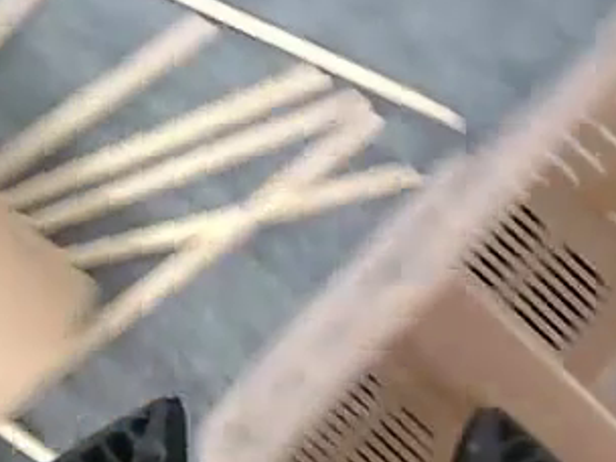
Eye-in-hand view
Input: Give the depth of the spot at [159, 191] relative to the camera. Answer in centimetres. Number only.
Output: 30.6
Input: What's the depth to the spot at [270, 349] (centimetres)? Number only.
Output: 30.1
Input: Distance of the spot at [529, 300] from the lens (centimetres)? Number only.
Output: 29.3
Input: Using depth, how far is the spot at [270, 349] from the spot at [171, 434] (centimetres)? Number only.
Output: 17.8
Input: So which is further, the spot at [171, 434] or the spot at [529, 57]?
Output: spot at [529, 57]
